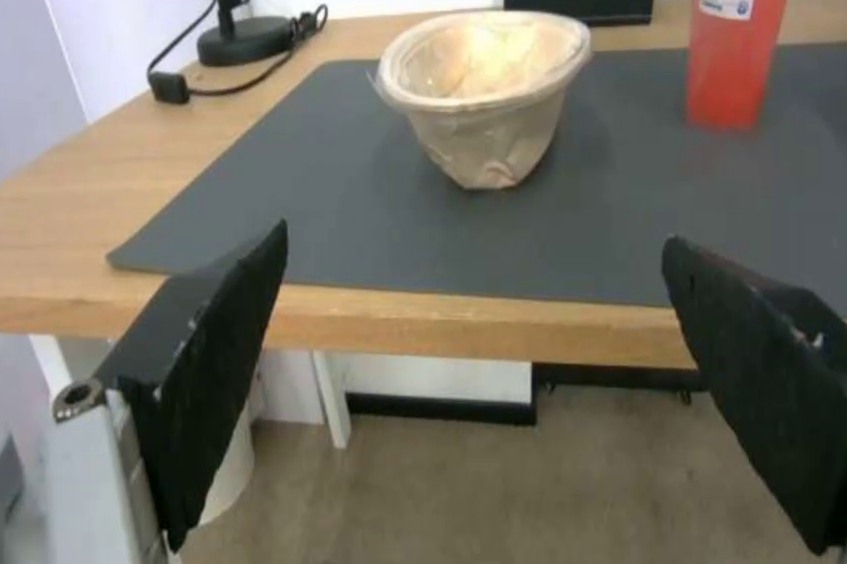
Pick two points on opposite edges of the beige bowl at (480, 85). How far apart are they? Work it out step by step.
True size ~ 13.2 cm
Opposite edges: (390, 45), (556, 120)
Size in the image = sqrt((556 - 390)**2 + (120 - 45)**2) = 182 px
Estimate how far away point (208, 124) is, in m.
0.51
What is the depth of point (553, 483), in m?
1.07
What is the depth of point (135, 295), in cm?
30.1
